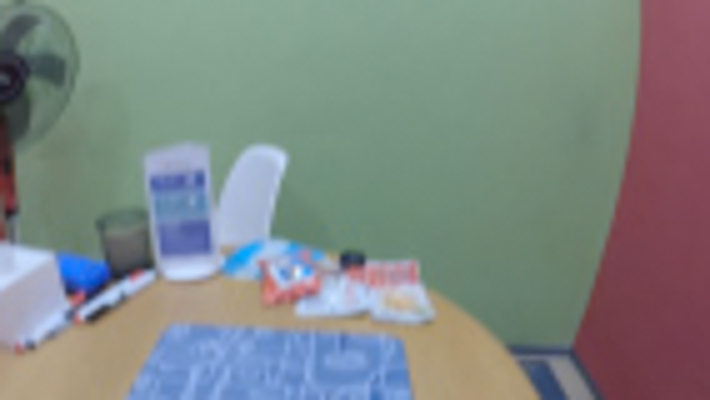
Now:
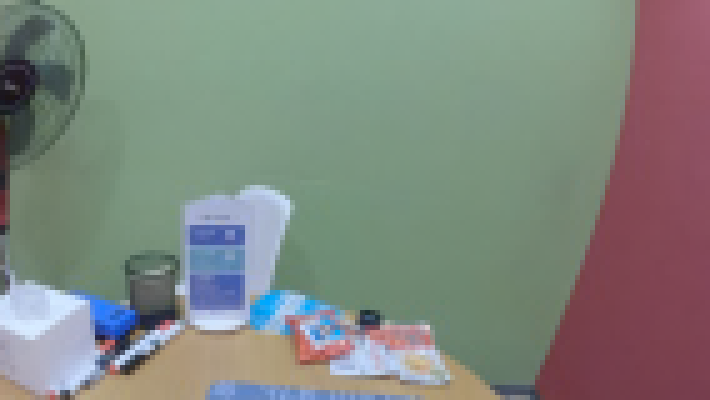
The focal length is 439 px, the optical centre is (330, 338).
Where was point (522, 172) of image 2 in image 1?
[539, 115]
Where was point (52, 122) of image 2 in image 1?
[48, 107]
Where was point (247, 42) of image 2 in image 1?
[237, 9]
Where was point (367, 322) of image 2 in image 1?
[349, 262]
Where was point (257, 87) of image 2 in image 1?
[252, 51]
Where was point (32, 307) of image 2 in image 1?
[2, 266]
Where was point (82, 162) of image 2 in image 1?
[90, 142]
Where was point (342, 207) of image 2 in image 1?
[352, 162]
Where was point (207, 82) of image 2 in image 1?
[202, 52]
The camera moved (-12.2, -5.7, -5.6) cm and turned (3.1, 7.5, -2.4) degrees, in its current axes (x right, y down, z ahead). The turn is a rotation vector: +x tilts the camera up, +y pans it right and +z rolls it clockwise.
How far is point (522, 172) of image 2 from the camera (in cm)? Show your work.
Match in image 1: (539, 115)
Lens distortion: too large to triangulate
Depth: about 136.3 cm
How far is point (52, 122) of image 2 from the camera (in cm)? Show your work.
Match in image 1: (48, 107)
Lens distortion: too large to triangulate
Depth: about 82.4 cm
